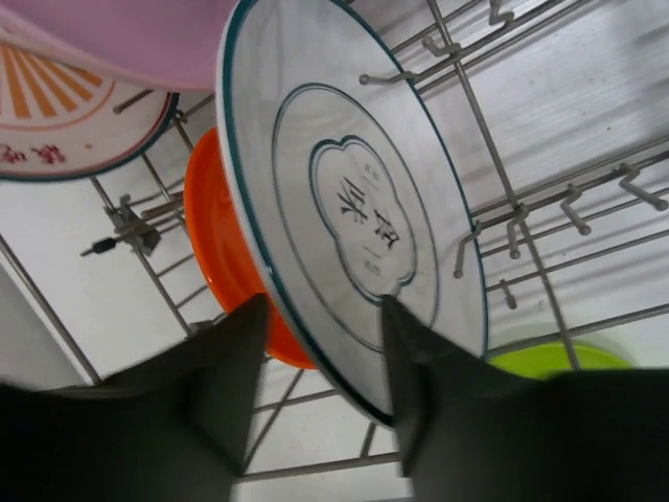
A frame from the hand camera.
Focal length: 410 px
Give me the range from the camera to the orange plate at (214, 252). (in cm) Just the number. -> 19.3
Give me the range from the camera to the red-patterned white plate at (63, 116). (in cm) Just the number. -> 23.9
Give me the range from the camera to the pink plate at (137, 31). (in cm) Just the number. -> 17.0
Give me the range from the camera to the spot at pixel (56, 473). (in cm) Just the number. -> 4.4
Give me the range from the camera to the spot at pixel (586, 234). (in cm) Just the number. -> 28.7
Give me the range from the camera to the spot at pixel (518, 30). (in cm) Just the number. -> 25.3
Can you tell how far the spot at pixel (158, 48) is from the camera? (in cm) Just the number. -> 17.5
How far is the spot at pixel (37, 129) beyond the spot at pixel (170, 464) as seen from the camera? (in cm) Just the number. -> 16.0
